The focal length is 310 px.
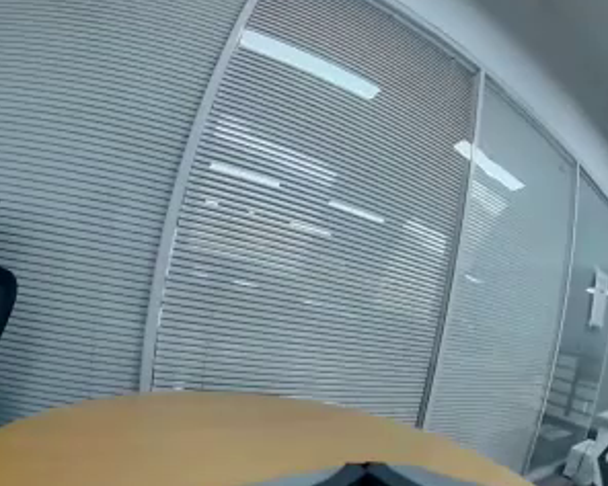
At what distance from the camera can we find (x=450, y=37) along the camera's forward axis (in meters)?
1.35

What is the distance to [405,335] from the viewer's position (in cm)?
115.7

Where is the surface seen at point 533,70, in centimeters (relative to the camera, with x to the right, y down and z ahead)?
(141.3, -124.0, 164.9)

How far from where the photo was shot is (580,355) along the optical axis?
1648mm

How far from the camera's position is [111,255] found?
882mm

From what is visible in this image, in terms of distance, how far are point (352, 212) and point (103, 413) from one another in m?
0.95

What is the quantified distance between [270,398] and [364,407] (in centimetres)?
43.7

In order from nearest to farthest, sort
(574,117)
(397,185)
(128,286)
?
(128,286)
(397,185)
(574,117)

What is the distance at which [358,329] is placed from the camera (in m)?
1.09

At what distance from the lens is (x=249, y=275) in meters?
0.99

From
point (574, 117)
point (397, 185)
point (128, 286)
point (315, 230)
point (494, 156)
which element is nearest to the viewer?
point (128, 286)

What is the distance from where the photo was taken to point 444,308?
1.23 metres

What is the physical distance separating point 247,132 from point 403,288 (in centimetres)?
79.7

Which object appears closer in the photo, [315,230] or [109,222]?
[109,222]

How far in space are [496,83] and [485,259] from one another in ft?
3.28

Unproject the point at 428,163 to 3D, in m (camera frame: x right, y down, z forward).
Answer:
(0.514, -0.360, 1.269)

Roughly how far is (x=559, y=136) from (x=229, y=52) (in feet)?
6.54

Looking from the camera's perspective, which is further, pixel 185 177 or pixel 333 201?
pixel 333 201

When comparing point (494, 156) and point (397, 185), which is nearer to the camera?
point (397, 185)

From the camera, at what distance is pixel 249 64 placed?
1060 millimetres

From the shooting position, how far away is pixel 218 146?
1.00m

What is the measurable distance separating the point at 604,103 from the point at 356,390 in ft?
10.83

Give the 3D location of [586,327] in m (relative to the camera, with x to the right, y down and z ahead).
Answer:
(2.142, 0.553, 1.691)
